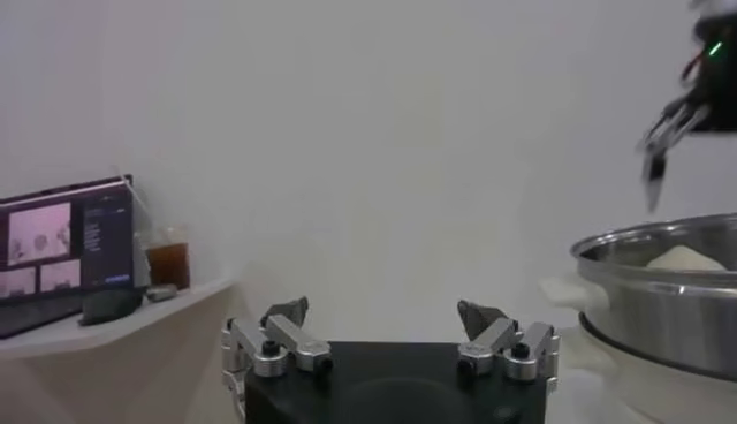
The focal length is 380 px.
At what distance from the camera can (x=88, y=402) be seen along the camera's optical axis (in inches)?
36.73

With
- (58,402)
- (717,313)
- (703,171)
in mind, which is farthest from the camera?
(58,402)

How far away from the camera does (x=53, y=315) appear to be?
66.2 cm

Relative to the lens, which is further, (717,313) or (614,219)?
(614,219)

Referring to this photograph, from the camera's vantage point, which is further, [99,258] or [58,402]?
[58,402]

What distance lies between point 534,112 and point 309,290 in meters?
0.574

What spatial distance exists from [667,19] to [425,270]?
2.034 feet

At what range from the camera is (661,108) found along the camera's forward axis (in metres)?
0.667

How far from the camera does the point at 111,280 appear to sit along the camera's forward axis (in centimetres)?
82.7

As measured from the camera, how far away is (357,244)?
78.5cm

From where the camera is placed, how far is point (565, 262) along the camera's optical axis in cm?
71.2

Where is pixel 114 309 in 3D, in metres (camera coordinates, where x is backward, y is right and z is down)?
(-0.567, -0.387, 0.144)

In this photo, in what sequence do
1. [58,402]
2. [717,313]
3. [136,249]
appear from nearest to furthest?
1. [717,313]
2. [136,249]
3. [58,402]

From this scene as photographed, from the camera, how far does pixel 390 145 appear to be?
76.1 cm

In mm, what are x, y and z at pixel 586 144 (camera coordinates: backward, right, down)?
(-693, 399, -127)

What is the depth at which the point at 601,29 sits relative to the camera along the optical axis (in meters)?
0.678

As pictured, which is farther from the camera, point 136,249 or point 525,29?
point 136,249

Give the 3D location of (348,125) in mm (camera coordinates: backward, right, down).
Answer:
(-775, -45, -181)

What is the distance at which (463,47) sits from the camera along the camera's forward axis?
2.380 ft

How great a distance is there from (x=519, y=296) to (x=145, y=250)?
0.733 metres

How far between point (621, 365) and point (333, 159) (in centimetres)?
59.5

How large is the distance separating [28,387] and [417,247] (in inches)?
41.87

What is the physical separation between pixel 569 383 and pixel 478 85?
1.733 ft
